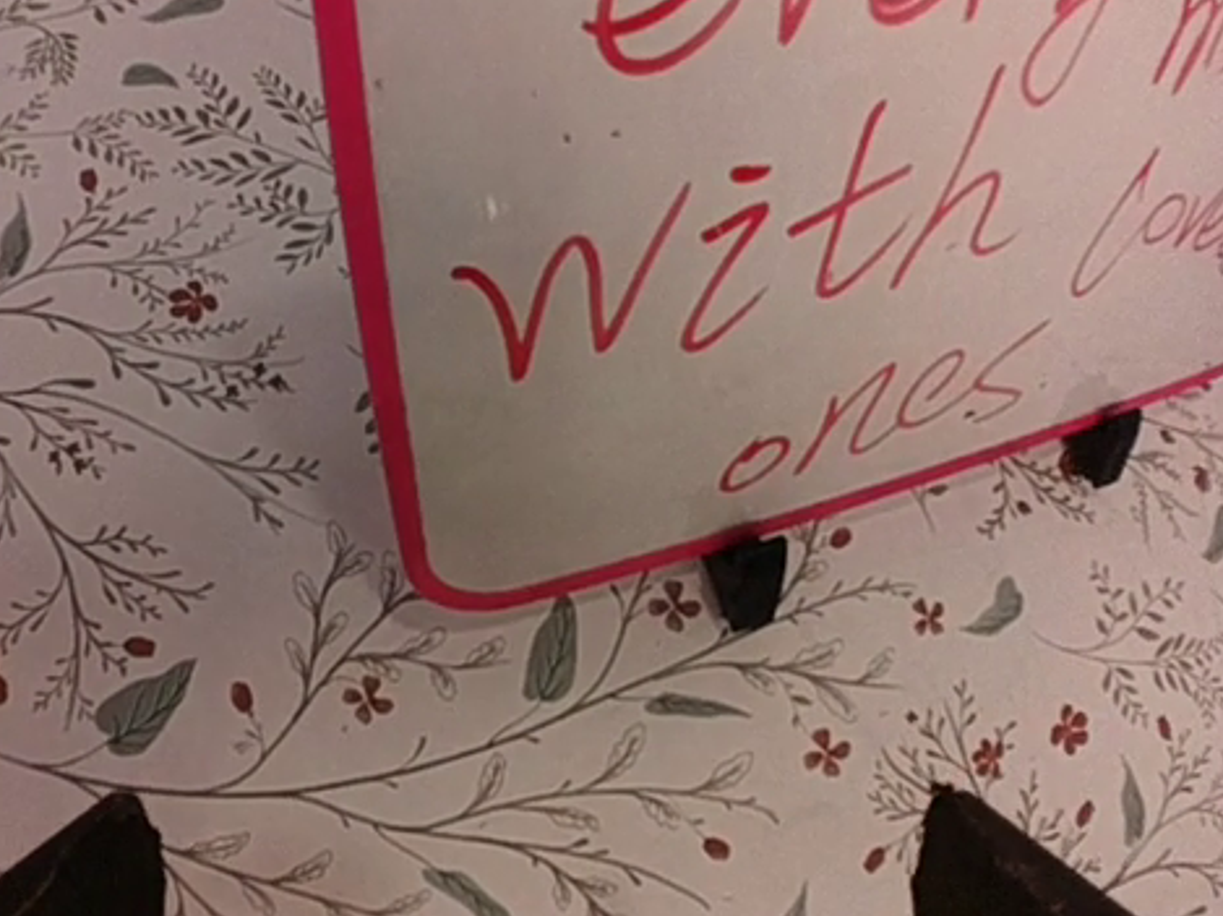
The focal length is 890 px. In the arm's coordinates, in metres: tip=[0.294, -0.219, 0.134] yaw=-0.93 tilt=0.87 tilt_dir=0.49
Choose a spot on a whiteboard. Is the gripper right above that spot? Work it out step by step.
Whiteboard: at (809, 142)
Going straight down, the gripper lands at: (450, 805)
Error right in the picture ≈ 0.052 m
Error up in the picture ≈ 0.116 m
Picture right, in the arm's axes = (cos(yaw), sin(yaw)) = (cos(-0.93), sin(-0.93)) = (0.598, -0.802)
Picture up, in the arm's axes = (-sin(yaw), cos(yaw)) = (0.802, 0.598)
Move = error right × picture right + error up × picture up = 0.052 × (0.598, -0.802) + 0.116 × (0.802, 0.598) = (0.124, 0.028) m
New position = tip + move = (0.294, -0.219) + (0.124, 0.028) = (0.418, -0.191) m
Distance to move = √(0.124² + 0.028²) = 0.127 m
Lined up (within 0.02 m)? 0.127 ≥ 0.02, so no
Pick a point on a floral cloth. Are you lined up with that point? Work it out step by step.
Floral cloth: at (50, 531)
Going straight down, the gripper lands at: (450, 805)
Error right in the picture ≈ -0.115 m
Error up in the picture ≈ 0.065 m
Picture right, in the arm's axes = (cos(yaw), sin(yaw)) = (cos(-0.93), sin(-0.93)) = (0.598, -0.802)
Picture up, in the arm's axes = (-sin(yaw), cos(yaw)) = (0.802, 0.598)
Move = error right × picture right + error up × picture up = -0.115 × (0.598, -0.802) + 0.065 × (0.802, 0.598) = (-0.017, 0.131) m
New position = tip + move = (0.294, -0.219) + (-0.017, 0.131) = (0.277, -0.088) m
Distance to move = √((-0.017)² + 0.131²) = 0.132 m
Lined up (within 0.02 m)? 0.132 ≥ 0.02, so no
